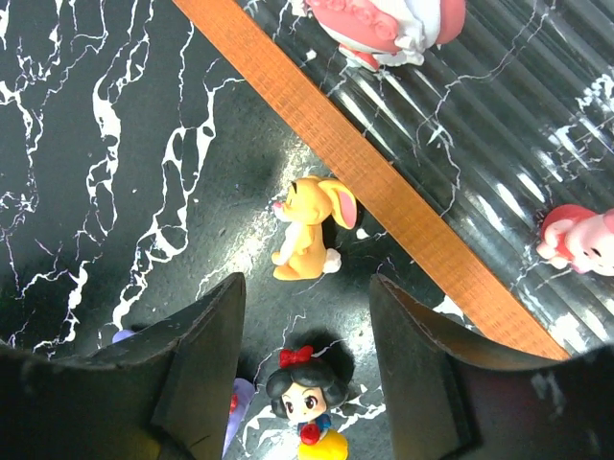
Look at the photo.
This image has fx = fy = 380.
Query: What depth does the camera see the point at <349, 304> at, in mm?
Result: roughly 194 mm
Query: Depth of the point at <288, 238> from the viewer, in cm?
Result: roughly 17.8 cm
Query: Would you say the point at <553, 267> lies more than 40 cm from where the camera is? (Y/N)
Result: N
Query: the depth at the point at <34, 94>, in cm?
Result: roughly 22.0 cm
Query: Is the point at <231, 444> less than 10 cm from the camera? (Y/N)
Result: N
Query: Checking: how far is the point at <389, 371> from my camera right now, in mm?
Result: roughly 112 mm
